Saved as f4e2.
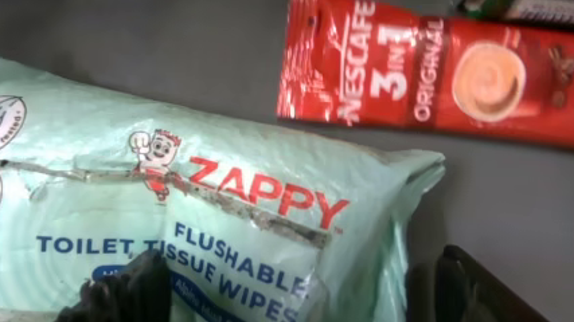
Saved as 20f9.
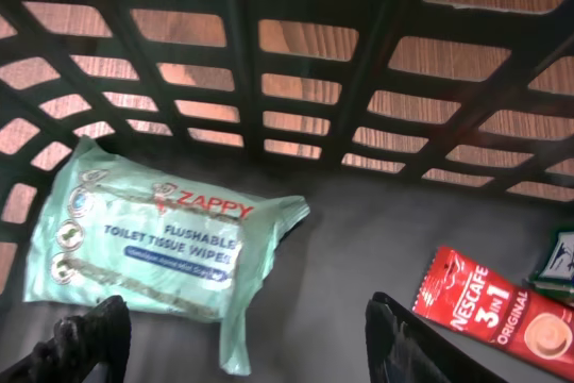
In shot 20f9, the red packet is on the right.
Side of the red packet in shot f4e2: right.
